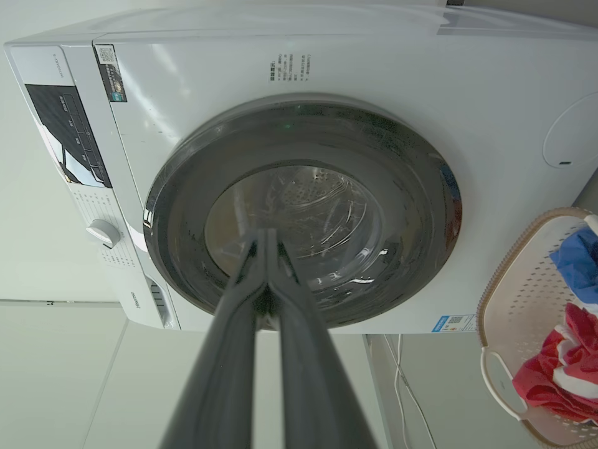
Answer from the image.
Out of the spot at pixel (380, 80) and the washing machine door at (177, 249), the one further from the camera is the washing machine door at (177, 249).
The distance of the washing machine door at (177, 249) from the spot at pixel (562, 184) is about 60.9 cm.
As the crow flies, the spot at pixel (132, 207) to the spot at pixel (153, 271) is 15.3 cm.
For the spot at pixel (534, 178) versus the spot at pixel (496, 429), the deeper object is the spot at pixel (496, 429).
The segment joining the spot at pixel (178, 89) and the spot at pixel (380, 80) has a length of 24.3 cm.
